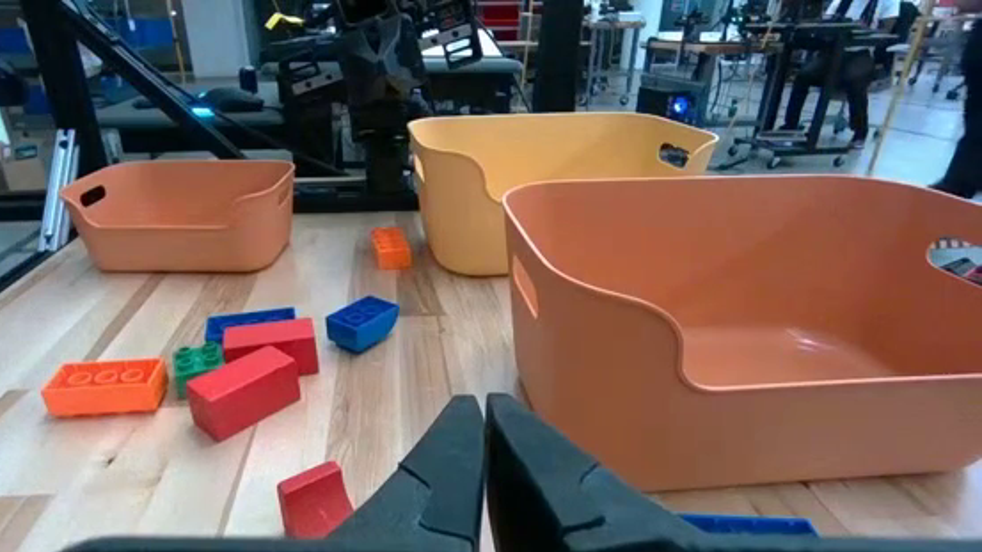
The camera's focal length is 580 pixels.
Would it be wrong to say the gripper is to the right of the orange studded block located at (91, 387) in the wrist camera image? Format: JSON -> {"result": "no"}
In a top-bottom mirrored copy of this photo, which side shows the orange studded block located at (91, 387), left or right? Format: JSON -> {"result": "left"}
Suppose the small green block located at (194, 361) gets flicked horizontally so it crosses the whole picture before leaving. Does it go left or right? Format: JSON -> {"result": "right"}
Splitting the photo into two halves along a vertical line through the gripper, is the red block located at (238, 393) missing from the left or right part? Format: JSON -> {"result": "right"}
